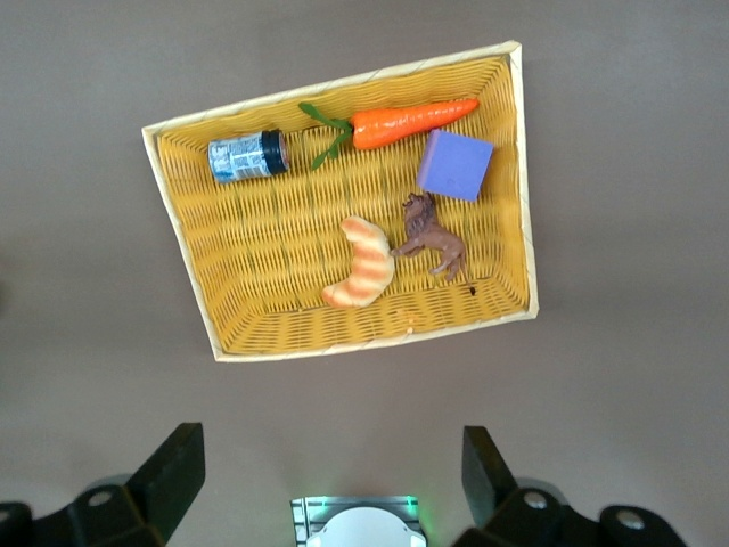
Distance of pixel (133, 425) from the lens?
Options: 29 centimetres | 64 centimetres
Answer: 64 centimetres
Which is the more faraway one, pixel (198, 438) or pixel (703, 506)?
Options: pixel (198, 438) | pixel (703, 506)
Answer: pixel (703, 506)
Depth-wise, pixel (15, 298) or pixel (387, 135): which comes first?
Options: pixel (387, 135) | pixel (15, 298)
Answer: pixel (387, 135)
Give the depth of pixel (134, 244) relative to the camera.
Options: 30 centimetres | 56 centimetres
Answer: 56 centimetres
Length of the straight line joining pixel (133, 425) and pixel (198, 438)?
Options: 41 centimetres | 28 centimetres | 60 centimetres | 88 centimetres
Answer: 60 centimetres
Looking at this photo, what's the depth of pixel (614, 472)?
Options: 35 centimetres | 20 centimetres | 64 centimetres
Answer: 64 centimetres
